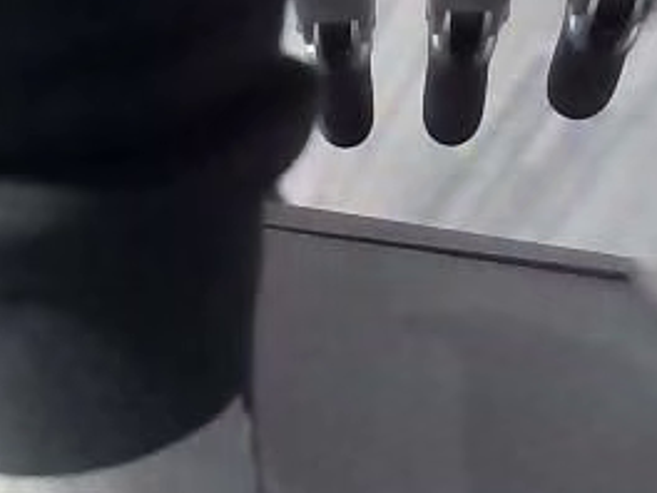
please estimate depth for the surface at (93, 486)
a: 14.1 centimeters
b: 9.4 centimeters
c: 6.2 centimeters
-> c
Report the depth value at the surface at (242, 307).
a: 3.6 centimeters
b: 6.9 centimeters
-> b
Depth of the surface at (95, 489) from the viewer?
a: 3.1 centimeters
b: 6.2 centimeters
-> b
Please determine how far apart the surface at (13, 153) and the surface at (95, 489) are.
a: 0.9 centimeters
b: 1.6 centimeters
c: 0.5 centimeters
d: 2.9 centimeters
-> d
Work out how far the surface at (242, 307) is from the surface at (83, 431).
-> 1.8 centimeters
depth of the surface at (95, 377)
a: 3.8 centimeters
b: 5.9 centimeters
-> b
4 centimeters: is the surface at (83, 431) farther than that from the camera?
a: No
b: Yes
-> b
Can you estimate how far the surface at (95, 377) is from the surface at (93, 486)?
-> 1.0 centimeters
